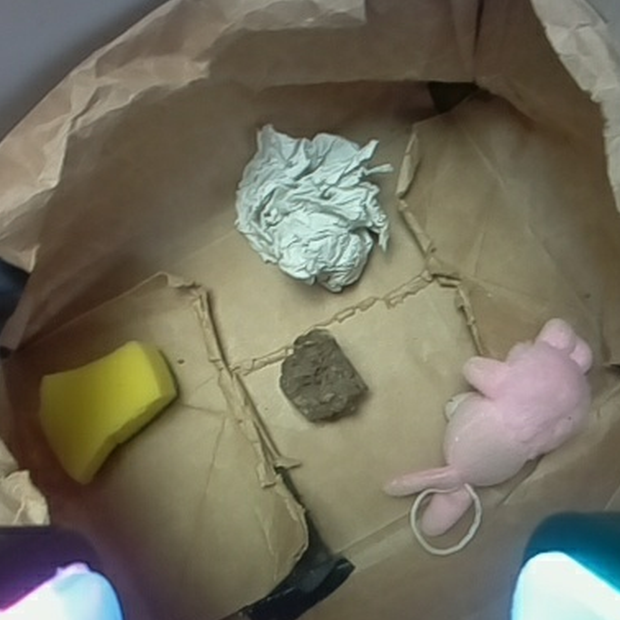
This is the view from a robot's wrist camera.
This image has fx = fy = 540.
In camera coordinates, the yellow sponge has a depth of 8.6 inches.
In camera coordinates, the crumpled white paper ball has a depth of 8.5 inches.
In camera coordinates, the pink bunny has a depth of 8.0 inches.
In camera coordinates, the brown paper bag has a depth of 8.4 inches.
